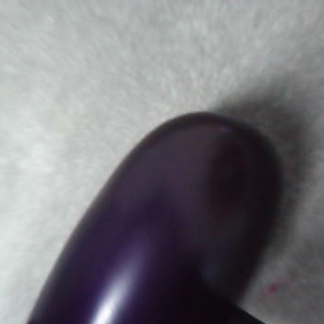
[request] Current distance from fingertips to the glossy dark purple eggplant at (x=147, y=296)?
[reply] 30 millimeters away.
